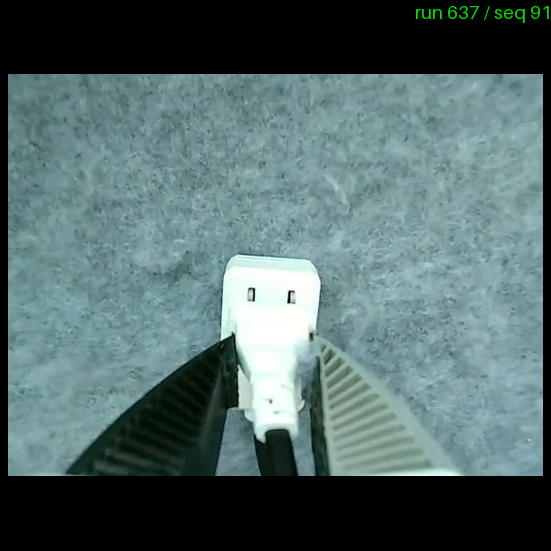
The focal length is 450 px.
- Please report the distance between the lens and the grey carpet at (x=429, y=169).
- ~144 millimeters.
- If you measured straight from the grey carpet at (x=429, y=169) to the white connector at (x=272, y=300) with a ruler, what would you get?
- ~65 millimeters.
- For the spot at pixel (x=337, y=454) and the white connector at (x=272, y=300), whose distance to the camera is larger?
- The white connector at (x=272, y=300).
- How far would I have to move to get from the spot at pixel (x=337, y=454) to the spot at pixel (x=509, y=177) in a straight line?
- ~108 millimeters.
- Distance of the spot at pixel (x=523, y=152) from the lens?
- ~143 millimeters.
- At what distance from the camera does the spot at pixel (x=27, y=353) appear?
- ~157 millimeters.
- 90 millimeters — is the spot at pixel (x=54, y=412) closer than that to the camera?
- No.
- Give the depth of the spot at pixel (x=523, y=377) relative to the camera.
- ~160 millimeters.
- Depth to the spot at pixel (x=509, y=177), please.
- ~144 millimeters.
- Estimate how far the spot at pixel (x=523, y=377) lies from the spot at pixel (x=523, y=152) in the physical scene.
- ~77 millimeters.
